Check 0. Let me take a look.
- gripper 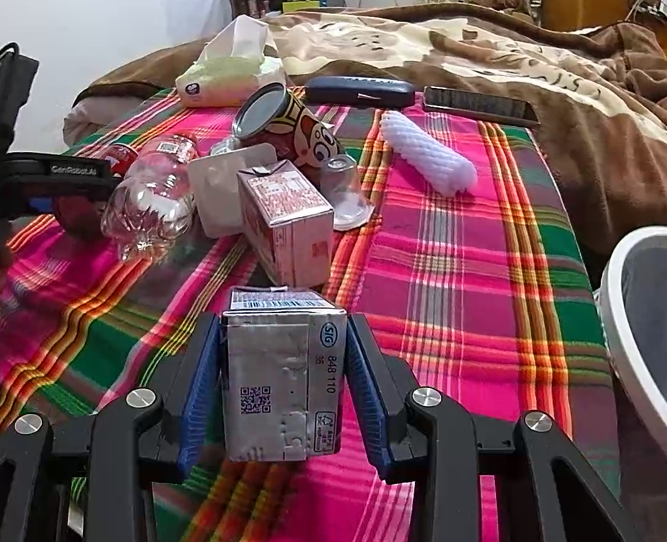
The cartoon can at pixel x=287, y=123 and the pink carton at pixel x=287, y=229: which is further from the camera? The cartoon can is deeper.
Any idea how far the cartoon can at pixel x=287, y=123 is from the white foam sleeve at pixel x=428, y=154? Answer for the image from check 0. The distance is about 4.9 inches.
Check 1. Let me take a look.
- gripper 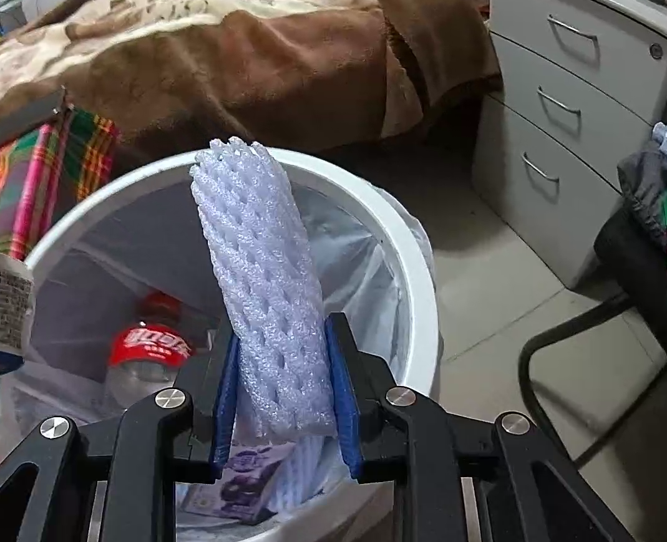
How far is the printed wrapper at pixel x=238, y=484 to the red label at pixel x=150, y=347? It comes to 4.0 inches.
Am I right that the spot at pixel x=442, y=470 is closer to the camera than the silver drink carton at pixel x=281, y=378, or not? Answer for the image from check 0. Yes.
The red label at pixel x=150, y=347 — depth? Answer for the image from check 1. The red label at pixel x=150, y=347 sits about 8.6 inches away.
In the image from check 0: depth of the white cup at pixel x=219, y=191 About 9.7 inches.
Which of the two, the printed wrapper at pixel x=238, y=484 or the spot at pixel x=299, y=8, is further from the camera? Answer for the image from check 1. That would be the spot at pixel x=299, y=8.
